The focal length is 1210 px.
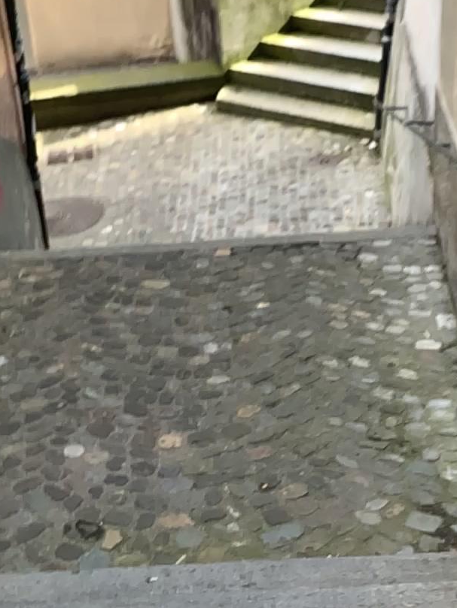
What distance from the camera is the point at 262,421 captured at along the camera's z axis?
4.78 metres

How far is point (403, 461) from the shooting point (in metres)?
4.50

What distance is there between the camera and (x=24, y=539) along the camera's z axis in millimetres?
4213

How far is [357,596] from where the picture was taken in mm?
3521

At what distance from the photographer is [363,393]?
192 inches
